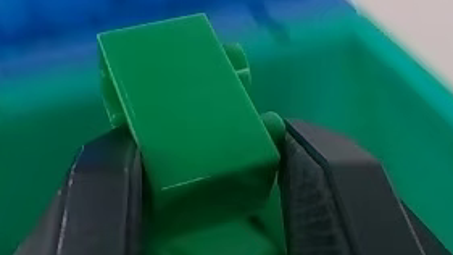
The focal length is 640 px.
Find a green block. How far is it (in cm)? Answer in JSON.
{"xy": [171, 81], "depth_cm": 9.6}
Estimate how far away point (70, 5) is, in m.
0.29
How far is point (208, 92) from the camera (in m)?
0.10
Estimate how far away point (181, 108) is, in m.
0.09
